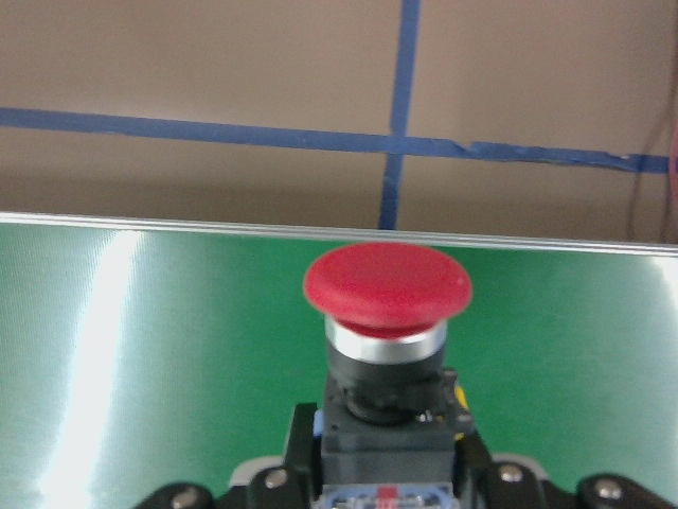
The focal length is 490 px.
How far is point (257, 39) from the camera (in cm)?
25.8
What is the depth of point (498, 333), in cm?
22.3
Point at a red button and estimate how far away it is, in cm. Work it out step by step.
Pixel: (387, 291)
Opposite edges: (304, 290), (470, 290)
Span in pixels = 470 - 304 = 166 px
Actual span ≈ 4.6 cm
Distance from the camera = focal length × actual span / span in pixels = 490 × 4.6 / 166 = 13.6 cm
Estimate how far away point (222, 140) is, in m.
0.27
